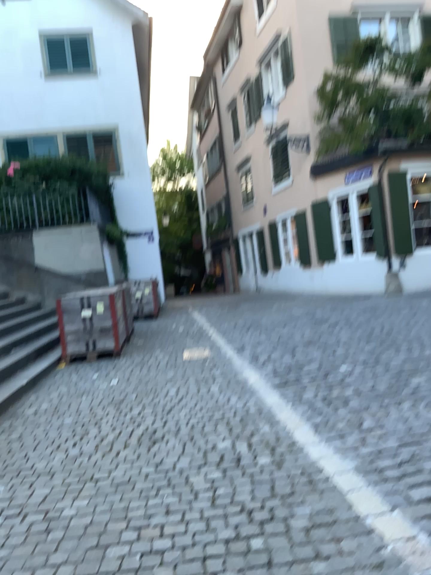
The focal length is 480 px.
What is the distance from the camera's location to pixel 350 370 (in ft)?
15.4

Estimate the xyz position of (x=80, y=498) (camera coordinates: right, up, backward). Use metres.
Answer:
(-0.76, -1.23, -2.75)

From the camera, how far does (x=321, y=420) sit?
3.57m

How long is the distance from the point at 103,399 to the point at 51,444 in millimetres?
1066

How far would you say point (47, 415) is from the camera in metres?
4.41

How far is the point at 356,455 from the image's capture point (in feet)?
9.56

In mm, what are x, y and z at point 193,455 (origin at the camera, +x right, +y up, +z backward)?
(-142, -1156, -3207)

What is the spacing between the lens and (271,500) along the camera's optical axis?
2525 millimetres

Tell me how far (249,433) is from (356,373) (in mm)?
1541

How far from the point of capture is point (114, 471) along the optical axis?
3.07 metres

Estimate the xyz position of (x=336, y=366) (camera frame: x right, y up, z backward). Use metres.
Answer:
(1.24, -0.86, -4.91)

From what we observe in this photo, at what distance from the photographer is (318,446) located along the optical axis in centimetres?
312

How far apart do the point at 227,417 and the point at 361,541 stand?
187 cm

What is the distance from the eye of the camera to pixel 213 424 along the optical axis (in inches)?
149

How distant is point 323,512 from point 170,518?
0.76 metres

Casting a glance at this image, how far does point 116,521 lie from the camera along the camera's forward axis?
8.11 ft
